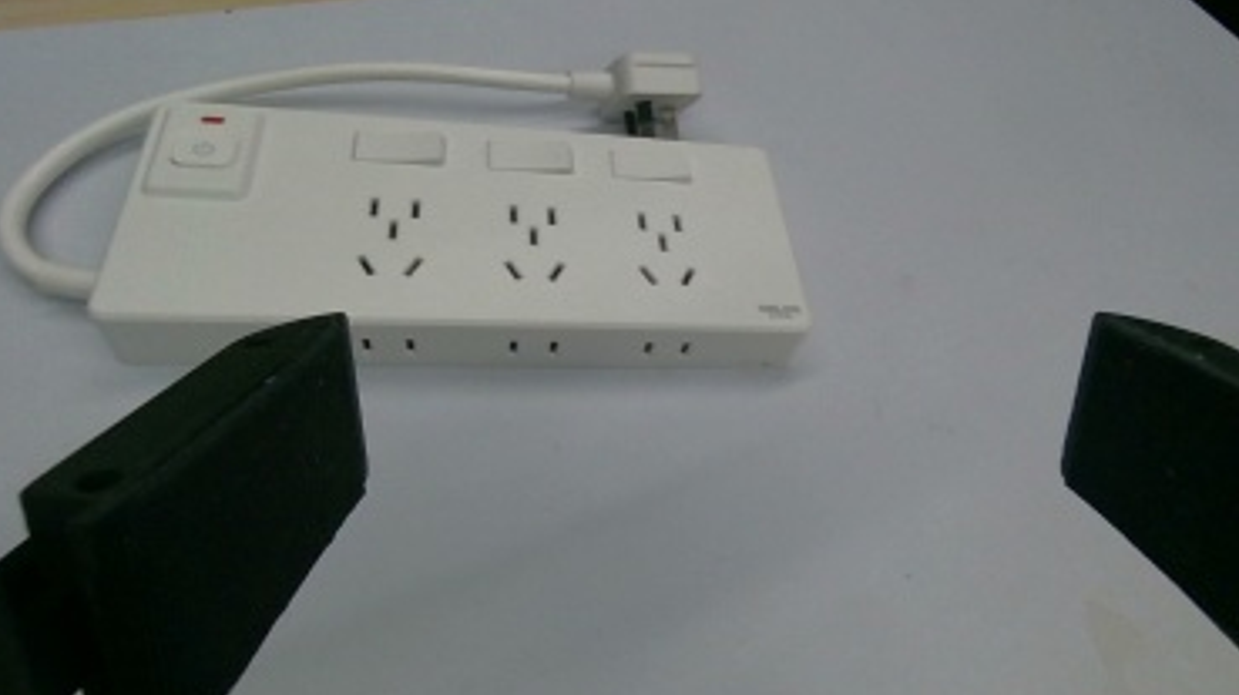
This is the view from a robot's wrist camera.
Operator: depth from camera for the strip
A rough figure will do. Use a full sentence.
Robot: By my estimate, the strip is 23 cm from the camera.
